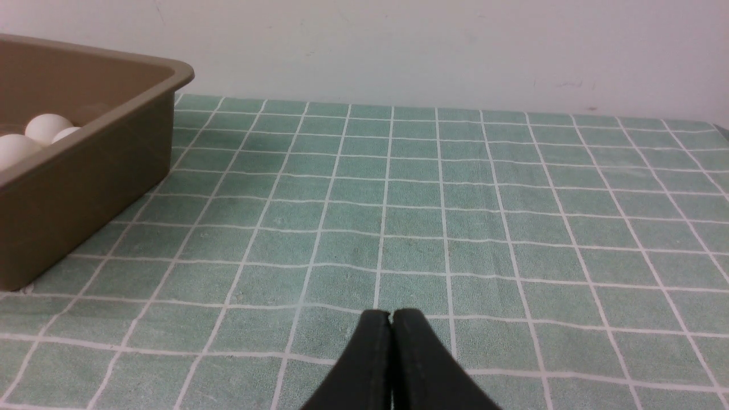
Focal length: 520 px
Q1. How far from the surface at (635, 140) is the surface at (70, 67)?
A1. 21.0 inches.

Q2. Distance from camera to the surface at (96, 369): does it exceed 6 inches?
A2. Yes.

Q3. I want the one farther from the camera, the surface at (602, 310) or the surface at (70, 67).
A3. The surface at (70, 67).

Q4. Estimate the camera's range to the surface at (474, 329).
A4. 12.5 inches.

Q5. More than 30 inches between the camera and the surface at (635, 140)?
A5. No.

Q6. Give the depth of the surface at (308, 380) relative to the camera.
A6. 11.3 inches.

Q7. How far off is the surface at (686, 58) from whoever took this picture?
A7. 21.0 inches.

